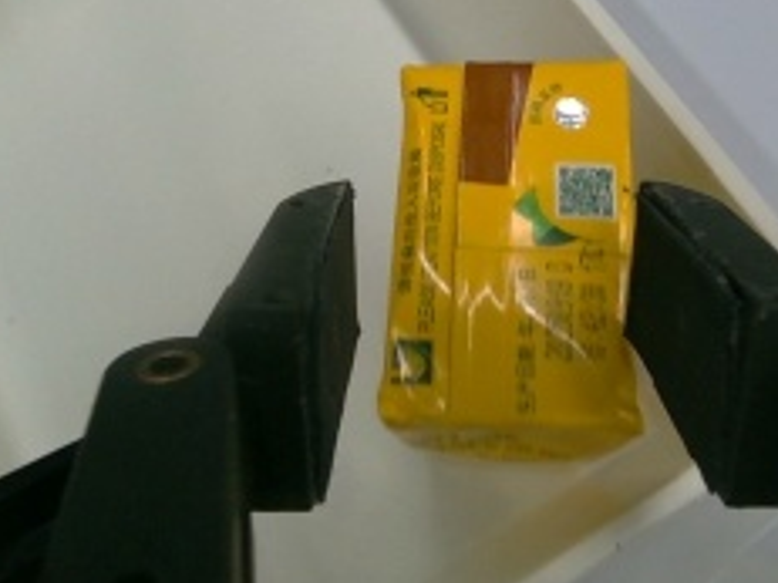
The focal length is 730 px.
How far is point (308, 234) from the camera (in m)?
0.091
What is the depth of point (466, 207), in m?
0.115
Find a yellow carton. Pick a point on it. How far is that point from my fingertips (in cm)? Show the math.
Where the fingertips would meet: pixel (510, 274), depth: about 11.2 cm
Yellow carton: pixel (506, 385), depth: about 10.8 cm
Ahead = object depth - fingertip depth = 10.8 - 11.2 = -0.4 cm
Right of the fingertips: about -0.1 cm
Down from the fingertips: about 1.6 cm
Total distance = sqrt(ahead^2 + right^2 + down^2) = sqrt((-0.4)^2 + (-0.1)^2 + 1.6^2) = 1.7 cm
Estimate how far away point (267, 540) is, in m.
0.201
